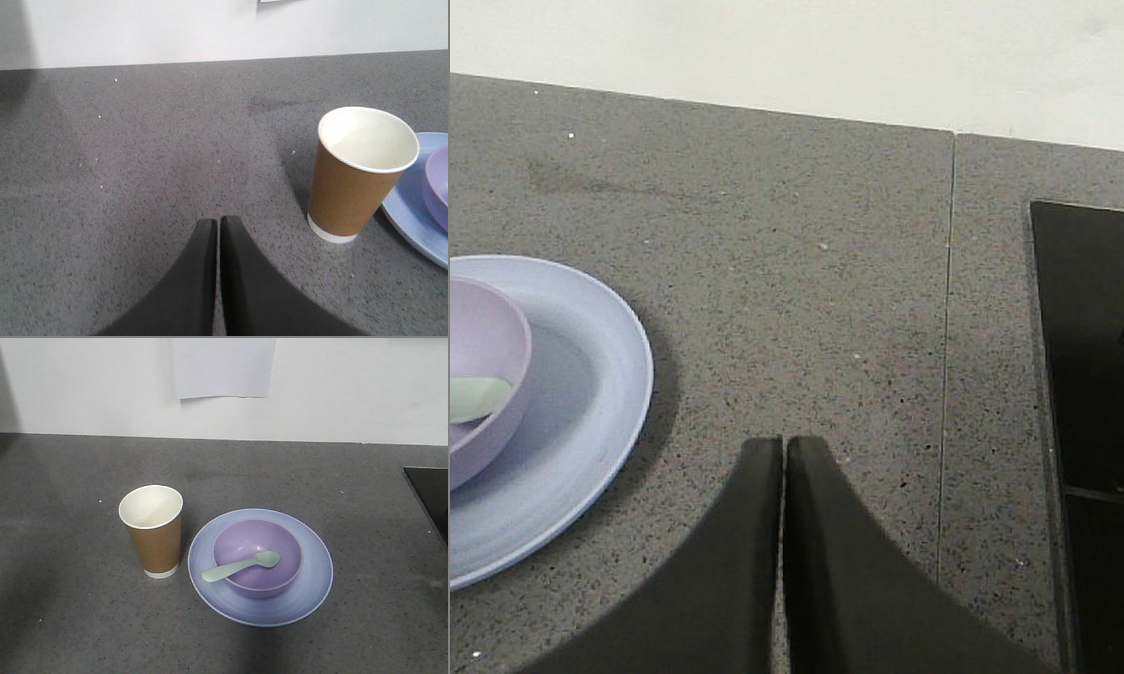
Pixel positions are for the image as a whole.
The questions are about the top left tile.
the cup near (357, 176) longest visible dimension ... 13.3 cm.
lens-to-cup near (357, 176) distance ... 29.6 cm.
